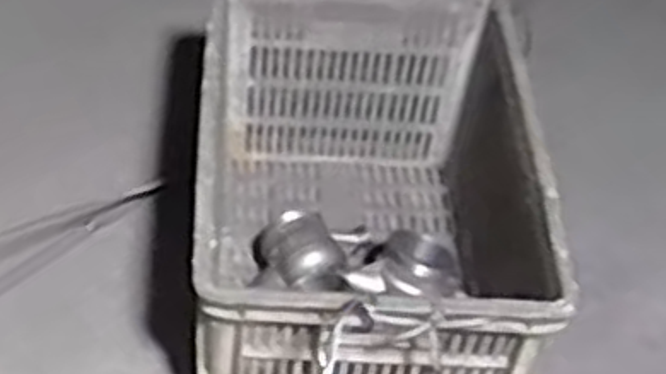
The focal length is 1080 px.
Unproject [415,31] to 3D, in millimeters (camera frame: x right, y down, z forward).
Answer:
(94, -178, 1274)

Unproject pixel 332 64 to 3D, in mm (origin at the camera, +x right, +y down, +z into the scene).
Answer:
(-3, -147, 1319)

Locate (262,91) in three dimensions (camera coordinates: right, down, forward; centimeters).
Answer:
(-8.8, -11.6, 133.0)

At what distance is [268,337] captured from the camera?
0.923m

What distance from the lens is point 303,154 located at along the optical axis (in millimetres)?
1401

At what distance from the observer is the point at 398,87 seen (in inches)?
52.71

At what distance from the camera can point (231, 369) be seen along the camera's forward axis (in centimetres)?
95.6

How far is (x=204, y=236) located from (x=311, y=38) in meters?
0.424

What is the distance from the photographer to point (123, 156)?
138.4cm

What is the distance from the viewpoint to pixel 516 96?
1115mm

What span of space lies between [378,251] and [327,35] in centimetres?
25.7

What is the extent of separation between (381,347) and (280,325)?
9.4cm

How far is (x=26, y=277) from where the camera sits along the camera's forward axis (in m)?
1.215

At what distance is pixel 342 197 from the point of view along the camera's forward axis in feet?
4.437

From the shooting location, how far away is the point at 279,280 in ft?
3.794
